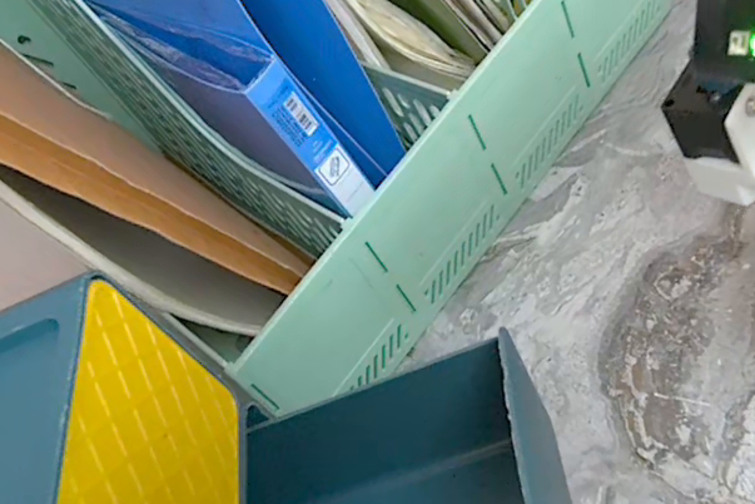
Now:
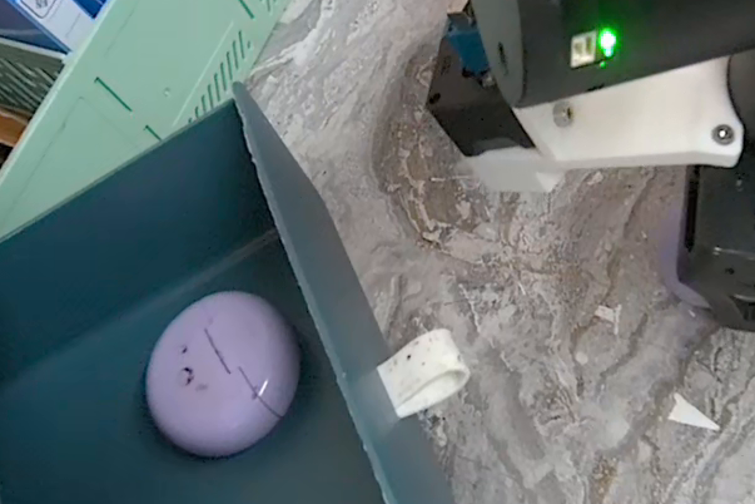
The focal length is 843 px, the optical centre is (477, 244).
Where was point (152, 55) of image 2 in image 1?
[415, 225]
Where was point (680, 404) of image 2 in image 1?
out of view
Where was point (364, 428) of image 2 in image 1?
out of view
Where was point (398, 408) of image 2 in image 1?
out of view
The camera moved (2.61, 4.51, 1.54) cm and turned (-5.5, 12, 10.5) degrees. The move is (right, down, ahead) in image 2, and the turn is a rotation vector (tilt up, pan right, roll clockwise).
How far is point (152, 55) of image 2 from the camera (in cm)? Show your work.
In image 1: (415, 225)
Lens distortion: small, but non-square pixels can throw off triangulation
Estimated depth ≈ 37.8 cm
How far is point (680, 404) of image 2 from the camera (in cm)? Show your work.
In image 1: out of view, so can't triangulate
Estimated depth ≈ 31.3 cm
